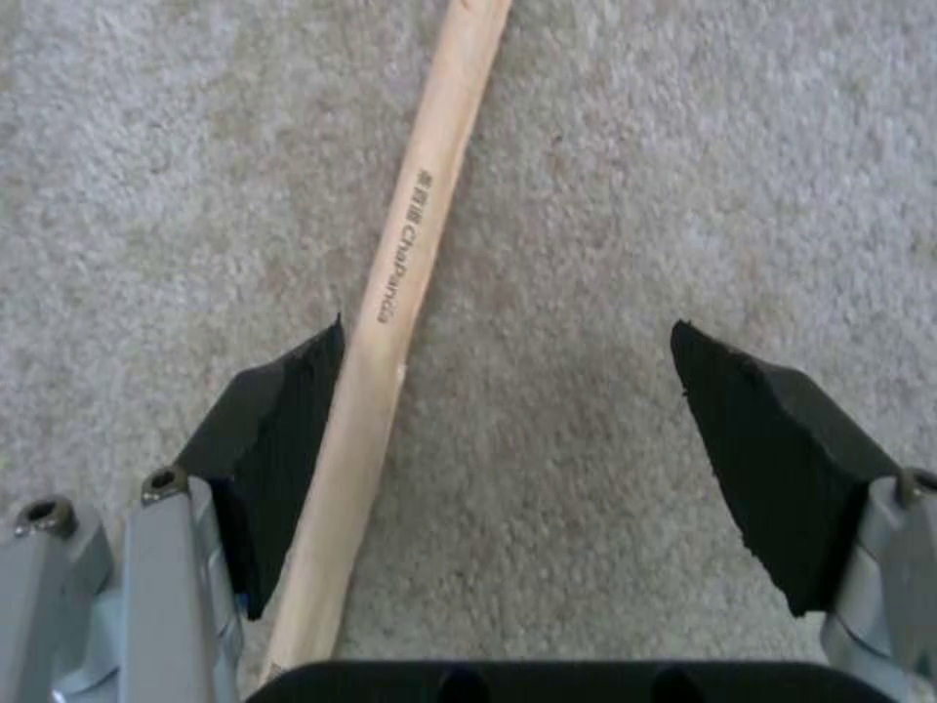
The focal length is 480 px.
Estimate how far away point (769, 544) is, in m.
0.09
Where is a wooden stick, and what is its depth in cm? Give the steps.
Position in the image: (333, 520)
Edges: (355, 330), (408, 345)
Apparent size = √((408 - 355)² + (345 - 330)²) = 55 px
True size ≈ 1.6 cm
Depth = focal length · true size / apparent size = 480 · 1.6 / 55 = 14.0 cm
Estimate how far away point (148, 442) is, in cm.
14.2
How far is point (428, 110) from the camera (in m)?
0.14
